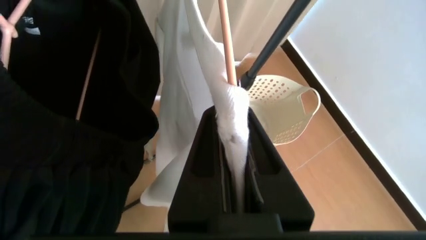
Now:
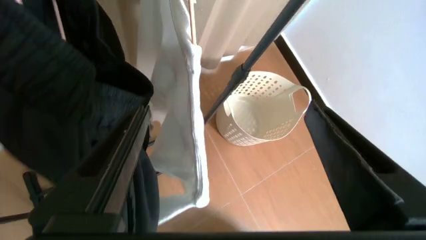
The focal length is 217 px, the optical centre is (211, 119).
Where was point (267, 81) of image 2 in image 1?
[274, 84]
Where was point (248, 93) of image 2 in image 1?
[256, 97]
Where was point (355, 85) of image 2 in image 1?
[366, 83]
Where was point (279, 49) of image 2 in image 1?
[285, 51]
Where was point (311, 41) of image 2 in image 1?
[317, 41]
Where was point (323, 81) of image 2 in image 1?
[332, 80]
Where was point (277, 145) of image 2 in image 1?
[289, 148]
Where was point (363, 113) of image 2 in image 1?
[376, 111]
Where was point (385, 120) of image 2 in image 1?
[400, 117]
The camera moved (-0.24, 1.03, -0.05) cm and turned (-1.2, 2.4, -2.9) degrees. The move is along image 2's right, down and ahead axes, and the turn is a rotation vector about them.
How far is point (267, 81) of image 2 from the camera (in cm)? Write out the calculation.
In image 1: (274, 84)
Lens distortion: small
Without the rotation = (274, 84) rotated by (1.2, -2.4, 2.9) degrees = (266, 83)
Disparity in y = 83 - 81 = 2 px, too small to triangulate
Depth: about 122.2 cm
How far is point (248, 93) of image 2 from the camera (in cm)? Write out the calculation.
In image 1: (256, 97)
Lens distortion: small
Without the rotation = (256, 97) rotated by (1.2, -2.4, 2.9) degrees = (248, 95)
Disparity in y = 95 - 93 = 2 px, too small to triangulate
Depth: about 135.1 cm
